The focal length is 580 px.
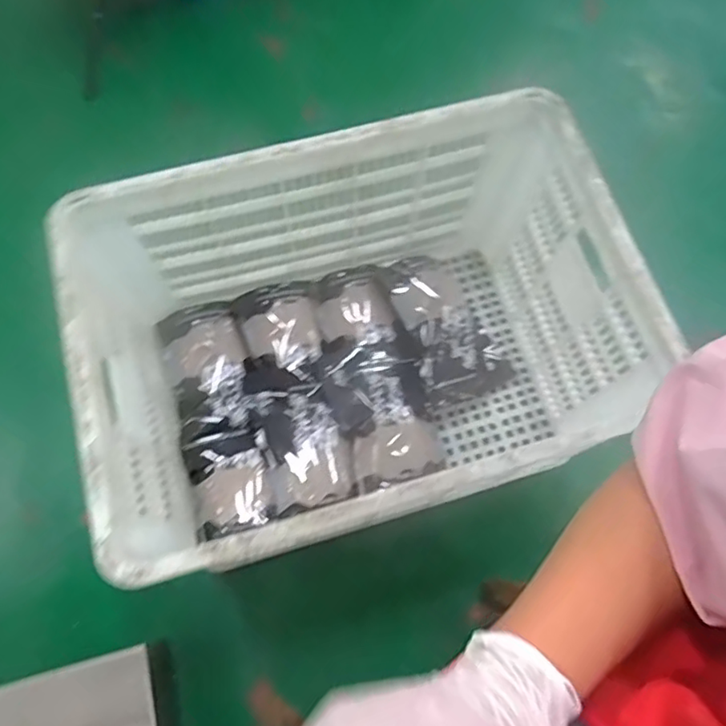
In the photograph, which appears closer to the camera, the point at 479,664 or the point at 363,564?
the point at 479,664

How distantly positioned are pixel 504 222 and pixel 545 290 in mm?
128

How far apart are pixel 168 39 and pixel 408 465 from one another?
959 mm

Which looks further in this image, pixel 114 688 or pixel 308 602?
pixel 308 602

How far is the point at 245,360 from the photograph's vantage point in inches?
36.11

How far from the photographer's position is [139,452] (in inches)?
26.20

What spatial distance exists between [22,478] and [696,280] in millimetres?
1296

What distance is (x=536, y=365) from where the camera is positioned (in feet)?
3.101

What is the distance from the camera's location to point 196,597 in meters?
0.807

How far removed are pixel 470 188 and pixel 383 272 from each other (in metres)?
0.191

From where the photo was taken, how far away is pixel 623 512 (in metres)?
0.314

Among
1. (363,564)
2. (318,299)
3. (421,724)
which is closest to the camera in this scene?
(421,724)

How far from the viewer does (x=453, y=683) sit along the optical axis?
23.9 cm

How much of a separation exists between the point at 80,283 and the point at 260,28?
0.837 metres

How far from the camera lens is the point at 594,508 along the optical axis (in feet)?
1.085

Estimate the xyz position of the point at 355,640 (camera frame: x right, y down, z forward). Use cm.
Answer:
(-1.1, 40.0, 83.7)

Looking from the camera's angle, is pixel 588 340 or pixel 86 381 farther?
pixel 588 340

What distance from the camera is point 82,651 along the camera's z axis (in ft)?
2.528

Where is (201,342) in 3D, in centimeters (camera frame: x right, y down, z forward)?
(-25.2, -3.2, 90.7)

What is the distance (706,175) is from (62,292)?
3.596 feet

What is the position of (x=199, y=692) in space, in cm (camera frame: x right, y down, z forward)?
(-22.0, 44.3, 78.1)

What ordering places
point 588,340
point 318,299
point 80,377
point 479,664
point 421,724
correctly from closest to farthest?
point 421,724 → point 479,664 → point 80,377 → point 588,340 → point 318,299

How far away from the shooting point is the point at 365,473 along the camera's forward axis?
84.2 centimetres
